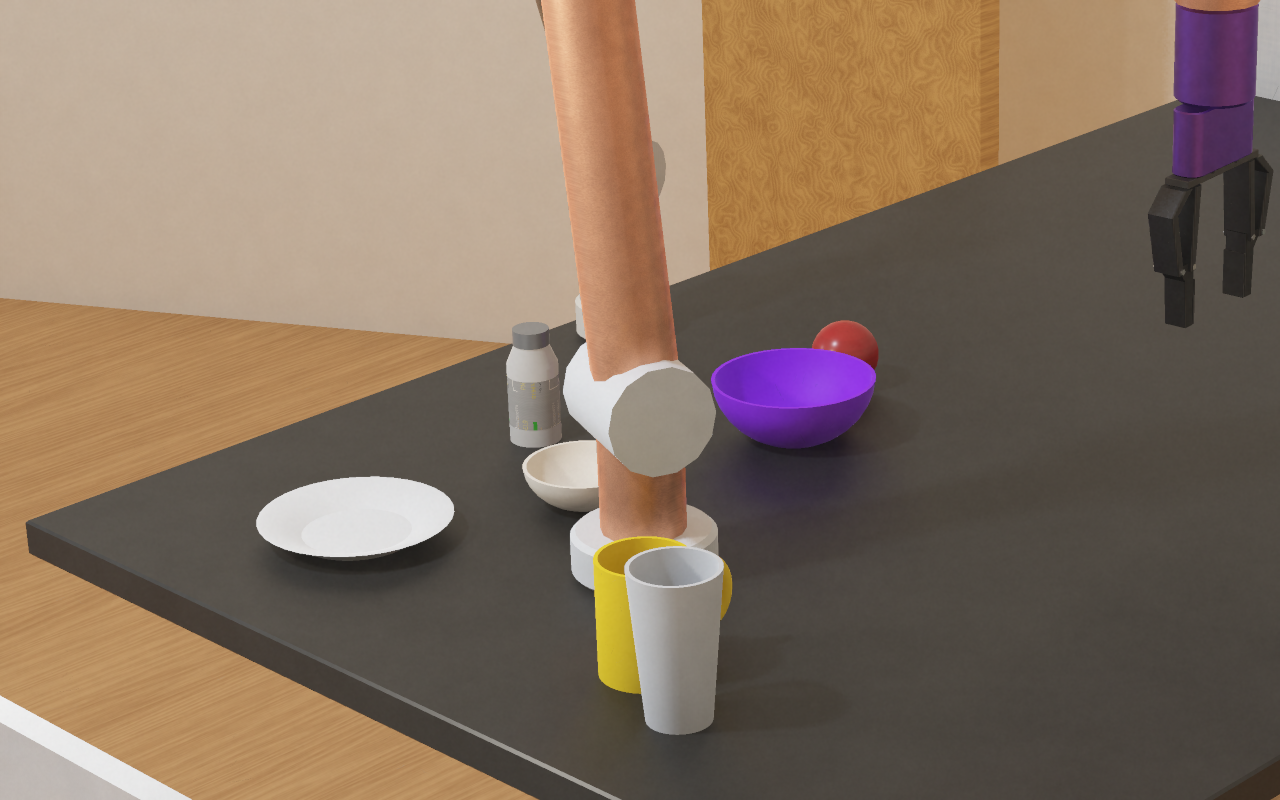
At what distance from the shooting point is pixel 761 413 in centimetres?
254.2

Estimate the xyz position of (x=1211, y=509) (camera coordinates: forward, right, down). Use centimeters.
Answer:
(244.4, 43.6, 8.3)

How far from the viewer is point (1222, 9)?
237.5 centimetres

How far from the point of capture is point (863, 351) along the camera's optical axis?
2675 mm

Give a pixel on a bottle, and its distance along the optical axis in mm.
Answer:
[533,387], 2588 mm

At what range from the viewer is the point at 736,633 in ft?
7.464

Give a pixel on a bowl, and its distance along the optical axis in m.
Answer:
[793, 395], 2.652 m

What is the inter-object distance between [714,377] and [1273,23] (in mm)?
1081

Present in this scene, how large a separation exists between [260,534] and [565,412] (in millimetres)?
325

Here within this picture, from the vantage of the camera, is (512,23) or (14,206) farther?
(14,206)

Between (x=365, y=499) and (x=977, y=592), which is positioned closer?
(x=977, y=592)

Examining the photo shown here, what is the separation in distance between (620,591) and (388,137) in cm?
298.1

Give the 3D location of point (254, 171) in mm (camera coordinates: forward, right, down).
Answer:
(5177, -622, -369)

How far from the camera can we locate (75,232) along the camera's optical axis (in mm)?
5333

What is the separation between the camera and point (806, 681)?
2.201 metres

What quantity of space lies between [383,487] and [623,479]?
266mm

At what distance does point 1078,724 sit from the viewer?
2.128 metres

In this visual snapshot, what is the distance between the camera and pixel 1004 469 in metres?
2.531

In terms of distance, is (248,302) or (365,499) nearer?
(365,499)
